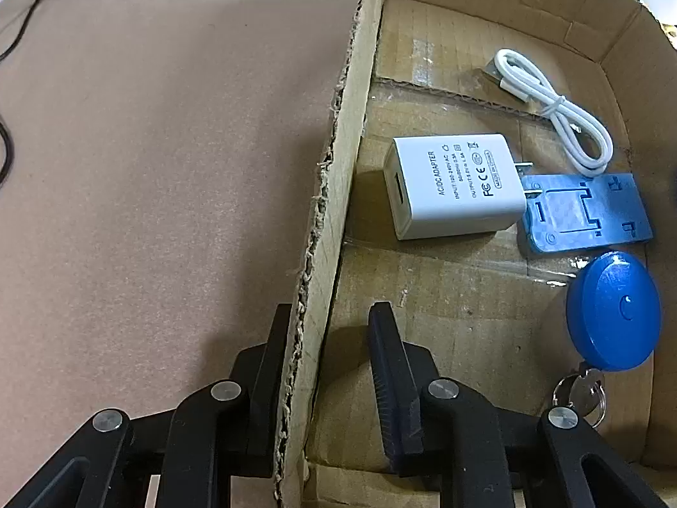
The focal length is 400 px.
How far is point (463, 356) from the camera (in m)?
0.128
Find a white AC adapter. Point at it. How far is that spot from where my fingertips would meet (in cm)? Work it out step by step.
Where the fingertips would meet: pixel (334, 317), depth ≈ 13.1 cm
White AC adapter: pixel (454, 189), depth ≈ 13.1 cm
Ahead = object depth - fingertip depth = 13.1 - 13.1 = 0.0 cm
Right of the fingertips ≈ 4.1 cm
Down from the fingertips ≈ -4.3 cm
Distance = sqrt(ahead^2 + right^2 + down^2) = sqrt(0.0^2 + 4.1^2 + (-4.3)^2) = 5.9 cm
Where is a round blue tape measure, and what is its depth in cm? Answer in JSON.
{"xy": [614, 311], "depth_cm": 12.2}
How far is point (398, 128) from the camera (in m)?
0.167
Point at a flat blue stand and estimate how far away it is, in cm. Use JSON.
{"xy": [588, 214], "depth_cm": 15.3}
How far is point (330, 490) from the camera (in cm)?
9.9
